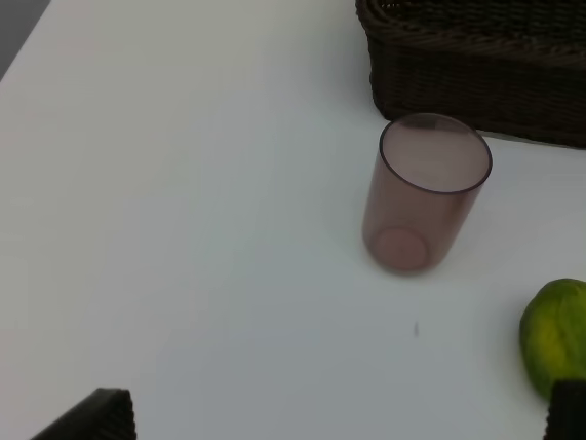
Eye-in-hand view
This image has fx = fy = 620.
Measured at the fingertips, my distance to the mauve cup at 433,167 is 30 centimetres.
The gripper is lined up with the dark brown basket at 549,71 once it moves 16 centimetres right and 2 centimetres up.
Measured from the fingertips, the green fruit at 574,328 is 28 centimetres away.
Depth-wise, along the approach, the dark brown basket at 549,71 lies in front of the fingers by 37 centimetres.
